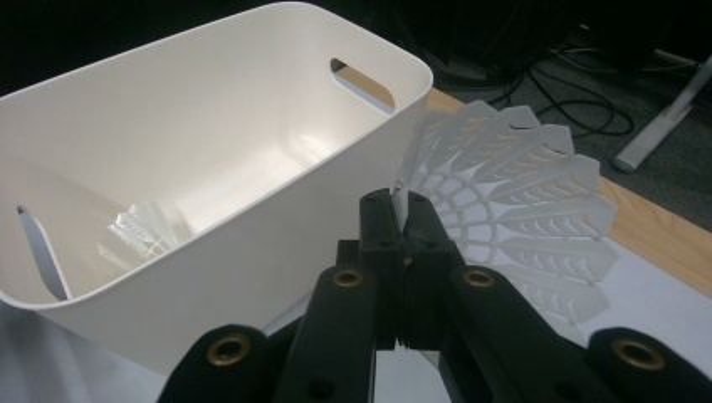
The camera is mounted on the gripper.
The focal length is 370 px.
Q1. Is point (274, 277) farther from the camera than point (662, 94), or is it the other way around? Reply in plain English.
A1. The farther one is point (662, 94).

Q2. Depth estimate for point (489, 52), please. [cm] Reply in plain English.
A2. Looks like 142.9 cm.

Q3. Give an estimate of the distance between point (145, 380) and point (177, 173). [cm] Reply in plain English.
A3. 17.7 cm or so.

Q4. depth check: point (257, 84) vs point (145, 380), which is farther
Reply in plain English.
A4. Point (257, 84) sits farther back.

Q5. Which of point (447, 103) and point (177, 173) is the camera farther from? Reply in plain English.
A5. Point (447, 103) is further away.

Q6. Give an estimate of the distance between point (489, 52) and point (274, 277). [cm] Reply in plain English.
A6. I get 147.0 cm.

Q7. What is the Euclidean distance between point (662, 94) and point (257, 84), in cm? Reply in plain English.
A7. It comes to 183.9 cm.

